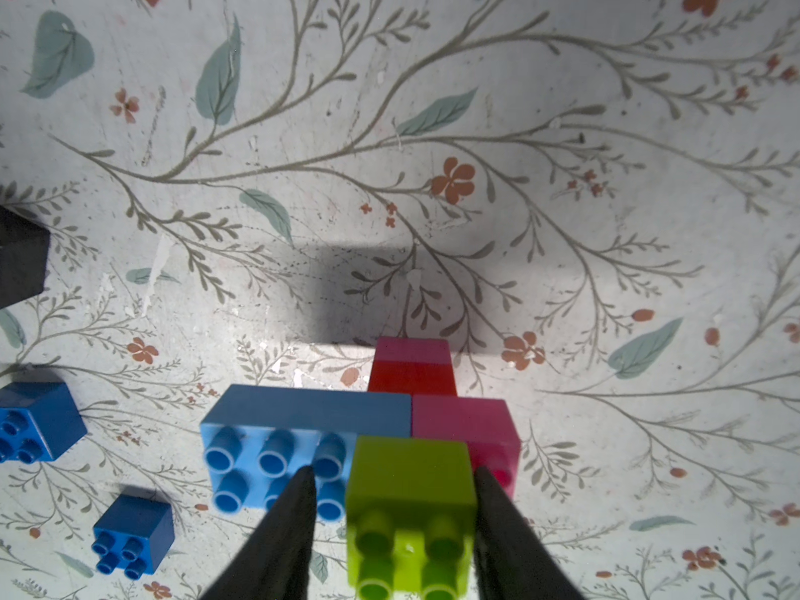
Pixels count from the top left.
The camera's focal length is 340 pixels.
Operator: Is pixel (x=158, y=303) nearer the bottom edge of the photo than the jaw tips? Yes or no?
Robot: no
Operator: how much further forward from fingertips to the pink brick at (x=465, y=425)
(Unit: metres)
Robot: about 0.014 metres
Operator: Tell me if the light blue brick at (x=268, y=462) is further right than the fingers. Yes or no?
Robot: no
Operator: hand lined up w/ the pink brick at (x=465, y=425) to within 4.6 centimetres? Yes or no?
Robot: yes
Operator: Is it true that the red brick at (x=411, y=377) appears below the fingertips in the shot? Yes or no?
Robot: no
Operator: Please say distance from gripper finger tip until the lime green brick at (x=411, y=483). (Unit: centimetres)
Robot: about 1.5 centimetres
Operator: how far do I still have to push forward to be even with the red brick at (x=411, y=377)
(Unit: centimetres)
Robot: about 3.8 centimetres
